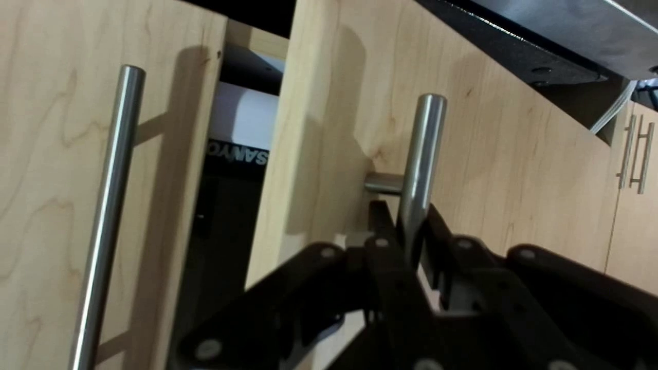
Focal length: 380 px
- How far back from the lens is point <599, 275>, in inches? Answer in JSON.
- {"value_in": 4}
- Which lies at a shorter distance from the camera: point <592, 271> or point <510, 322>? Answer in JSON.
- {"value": "point <510, 322>"}
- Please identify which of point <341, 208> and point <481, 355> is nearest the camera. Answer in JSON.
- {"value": "point <481, 355>"}
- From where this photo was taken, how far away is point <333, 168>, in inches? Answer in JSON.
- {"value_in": 7}
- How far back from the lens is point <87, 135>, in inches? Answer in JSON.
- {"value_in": 8}
